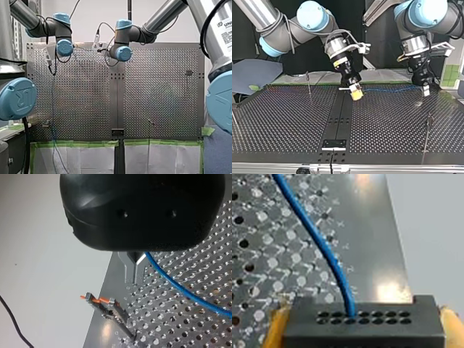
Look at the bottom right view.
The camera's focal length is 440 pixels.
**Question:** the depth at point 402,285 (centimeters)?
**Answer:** Point 402,285 sits about 38.9 centimeters away.

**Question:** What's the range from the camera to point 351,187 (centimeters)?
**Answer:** Point 351,187 sits about 38.6 centimeters away.

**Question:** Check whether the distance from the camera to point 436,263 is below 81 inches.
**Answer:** Yes.

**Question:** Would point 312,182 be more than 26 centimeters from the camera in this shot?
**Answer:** Yes.

